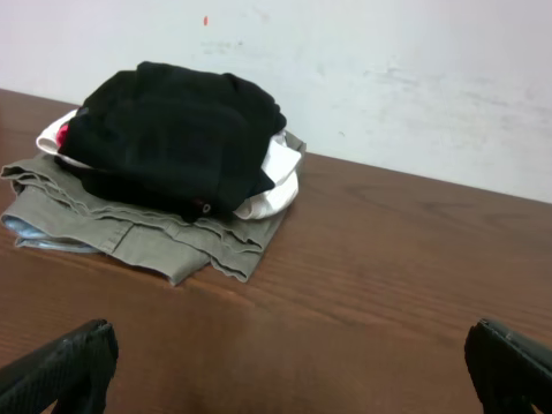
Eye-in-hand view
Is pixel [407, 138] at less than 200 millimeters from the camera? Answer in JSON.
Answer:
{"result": false}
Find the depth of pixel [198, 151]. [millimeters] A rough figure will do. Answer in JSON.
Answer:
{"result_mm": 342}
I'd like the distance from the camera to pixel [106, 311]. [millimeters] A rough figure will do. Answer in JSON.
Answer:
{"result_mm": 294}
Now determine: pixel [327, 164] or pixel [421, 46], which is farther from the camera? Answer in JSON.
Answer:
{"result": "pixel [327, 164]"}
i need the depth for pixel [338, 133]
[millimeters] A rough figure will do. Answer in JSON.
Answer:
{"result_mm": 584}
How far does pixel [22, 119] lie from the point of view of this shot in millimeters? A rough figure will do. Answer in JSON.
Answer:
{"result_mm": 554}
